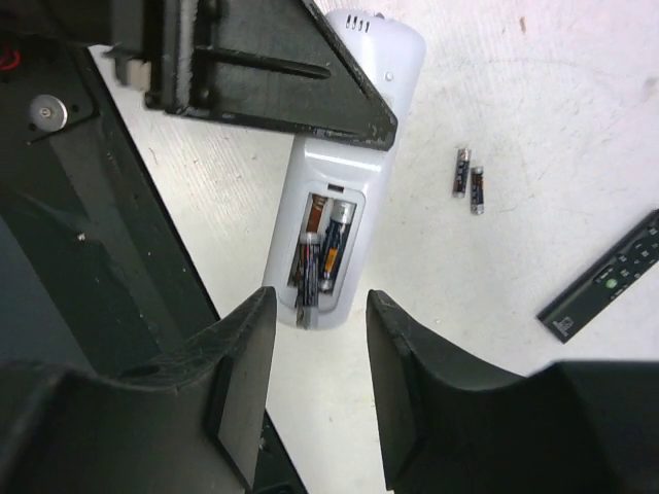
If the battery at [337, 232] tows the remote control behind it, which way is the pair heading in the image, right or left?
Left
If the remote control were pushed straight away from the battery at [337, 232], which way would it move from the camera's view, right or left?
Right
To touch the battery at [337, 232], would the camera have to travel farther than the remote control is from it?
No
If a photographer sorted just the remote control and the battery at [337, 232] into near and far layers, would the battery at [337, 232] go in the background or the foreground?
The foreground
